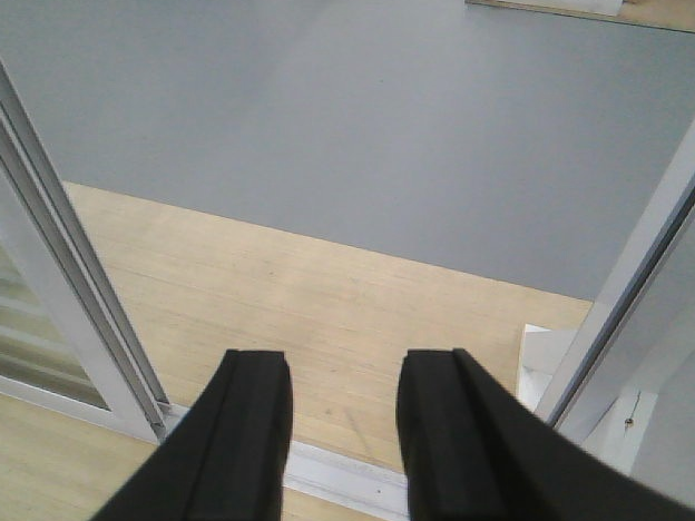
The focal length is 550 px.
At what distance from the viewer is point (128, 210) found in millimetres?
1495

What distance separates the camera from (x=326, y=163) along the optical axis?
1.659 metres

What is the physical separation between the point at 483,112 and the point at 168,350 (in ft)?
4.160

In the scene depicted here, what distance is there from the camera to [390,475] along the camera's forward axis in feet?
3.347

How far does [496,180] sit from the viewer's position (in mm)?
1620

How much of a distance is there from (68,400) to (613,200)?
1441mm

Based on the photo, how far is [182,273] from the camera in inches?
52.81

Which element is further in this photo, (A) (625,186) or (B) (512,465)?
(A) (625,186)

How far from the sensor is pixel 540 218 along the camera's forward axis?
1.516m

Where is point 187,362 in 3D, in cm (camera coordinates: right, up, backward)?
(-33.6, -21.5, -117.9)

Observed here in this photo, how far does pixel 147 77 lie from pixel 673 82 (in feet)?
6.189

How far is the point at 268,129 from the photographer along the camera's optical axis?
5.805 feet

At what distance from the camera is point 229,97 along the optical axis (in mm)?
1890

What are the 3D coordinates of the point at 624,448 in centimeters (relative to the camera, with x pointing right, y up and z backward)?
(25.5, -17.3, -52.1)

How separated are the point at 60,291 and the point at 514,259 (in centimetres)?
105.3

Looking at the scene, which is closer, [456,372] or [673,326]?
[456,372]

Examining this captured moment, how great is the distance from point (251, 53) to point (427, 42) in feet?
2.267

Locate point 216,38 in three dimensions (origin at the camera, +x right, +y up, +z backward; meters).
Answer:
(-0.515, 0.879, -2.168)

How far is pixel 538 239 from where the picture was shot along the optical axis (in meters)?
1.461

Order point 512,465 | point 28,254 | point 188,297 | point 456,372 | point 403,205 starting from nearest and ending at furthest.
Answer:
1. point 512,465
2. point 456,372
3. point 28,254
4. point 188,297
5. point 403,205

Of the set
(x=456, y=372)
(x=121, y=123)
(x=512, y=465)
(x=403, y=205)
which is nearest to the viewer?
(x=512, y=465)

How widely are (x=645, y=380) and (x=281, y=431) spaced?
0.467 metres

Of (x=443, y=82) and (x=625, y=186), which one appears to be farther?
(x=443, y=82)
